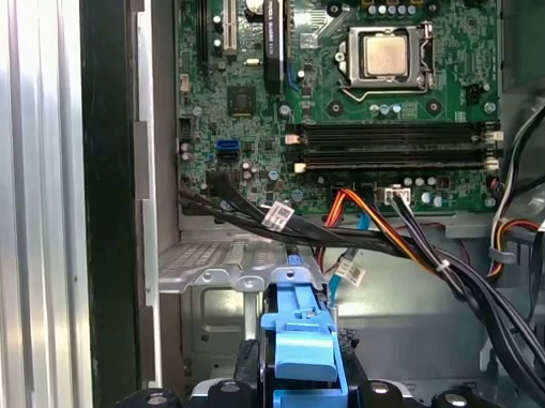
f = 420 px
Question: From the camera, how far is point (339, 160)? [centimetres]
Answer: 31.4

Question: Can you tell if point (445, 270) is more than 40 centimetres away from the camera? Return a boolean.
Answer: False

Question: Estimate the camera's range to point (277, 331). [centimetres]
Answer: 13.5

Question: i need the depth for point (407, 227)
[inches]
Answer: 11.0

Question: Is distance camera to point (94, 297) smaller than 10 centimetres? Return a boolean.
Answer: False

